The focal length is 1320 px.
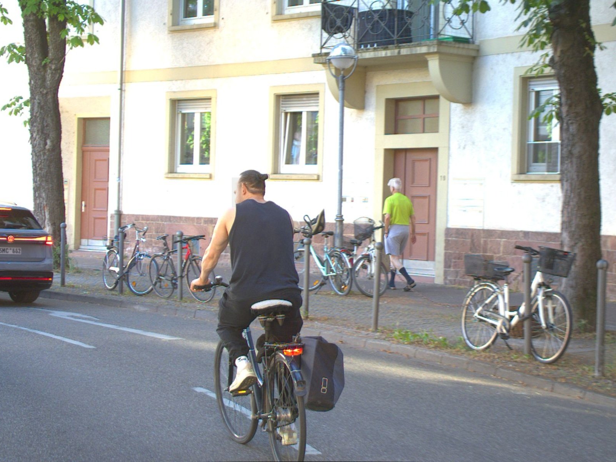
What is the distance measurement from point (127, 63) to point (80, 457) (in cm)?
2132

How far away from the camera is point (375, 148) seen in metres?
23.7

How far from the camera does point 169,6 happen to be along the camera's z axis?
2777cm

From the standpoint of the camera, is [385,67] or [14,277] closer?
[14,277]

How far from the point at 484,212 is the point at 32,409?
12.9m

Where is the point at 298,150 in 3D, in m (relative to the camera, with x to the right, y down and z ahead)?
(-0.19, -1.55, 25.59)

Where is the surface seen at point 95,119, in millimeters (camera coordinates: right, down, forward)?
(-4873, -2544, 30166)

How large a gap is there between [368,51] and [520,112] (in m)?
3.96

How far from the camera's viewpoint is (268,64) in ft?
84.6

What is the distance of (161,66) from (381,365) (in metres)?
16.1

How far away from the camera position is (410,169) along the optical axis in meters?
23.4

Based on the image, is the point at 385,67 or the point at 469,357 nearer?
the point at 469,357

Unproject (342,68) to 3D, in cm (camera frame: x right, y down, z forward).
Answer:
(60, -284, 2322)

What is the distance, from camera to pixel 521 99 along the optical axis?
20.9m

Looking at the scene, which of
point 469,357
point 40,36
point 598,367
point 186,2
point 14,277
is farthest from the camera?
point 186,2

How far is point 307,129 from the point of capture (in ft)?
84.9

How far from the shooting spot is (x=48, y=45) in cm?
2439

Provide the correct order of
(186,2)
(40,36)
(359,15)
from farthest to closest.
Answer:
(186,2)
(40,36)
(359,15)

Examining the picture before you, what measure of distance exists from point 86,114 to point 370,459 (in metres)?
23.0

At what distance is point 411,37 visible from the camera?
868 inches

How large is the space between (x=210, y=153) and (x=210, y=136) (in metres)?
0.34

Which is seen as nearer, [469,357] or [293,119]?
[469,357]

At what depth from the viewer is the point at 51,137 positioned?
24526 mm
